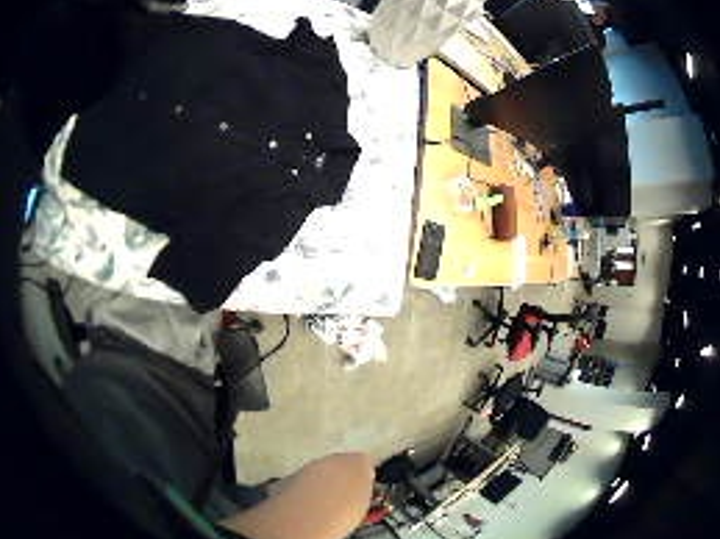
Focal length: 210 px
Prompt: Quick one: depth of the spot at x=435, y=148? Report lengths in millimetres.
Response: around 572 millimetres

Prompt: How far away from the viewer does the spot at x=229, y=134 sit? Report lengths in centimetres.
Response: around 28.5 centimetres

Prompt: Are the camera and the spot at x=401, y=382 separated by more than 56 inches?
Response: yes

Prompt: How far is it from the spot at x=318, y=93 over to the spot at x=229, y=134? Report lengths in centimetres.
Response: around 19.7 centimetres

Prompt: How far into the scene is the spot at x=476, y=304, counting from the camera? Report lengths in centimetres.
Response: around 225.5 centimetres

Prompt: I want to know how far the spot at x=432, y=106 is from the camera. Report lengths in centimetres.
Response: around 54.0 centimetres

